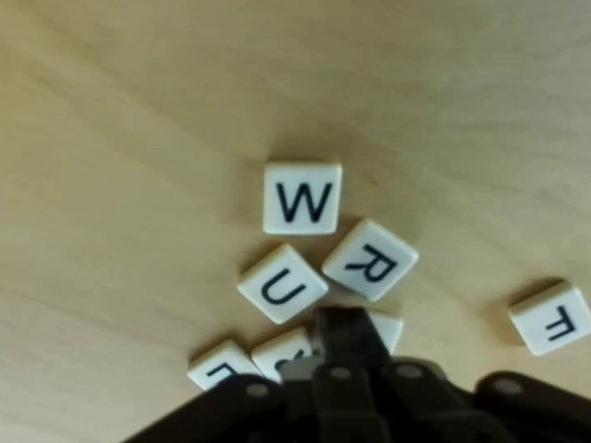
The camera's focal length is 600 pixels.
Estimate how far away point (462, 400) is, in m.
0.119
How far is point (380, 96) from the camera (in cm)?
13.8
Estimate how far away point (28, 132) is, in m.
0.144
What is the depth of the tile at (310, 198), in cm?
14.2
